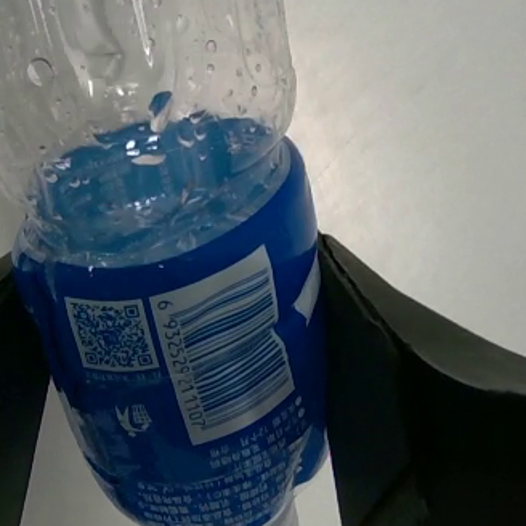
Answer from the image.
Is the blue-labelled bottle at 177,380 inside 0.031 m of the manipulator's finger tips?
No

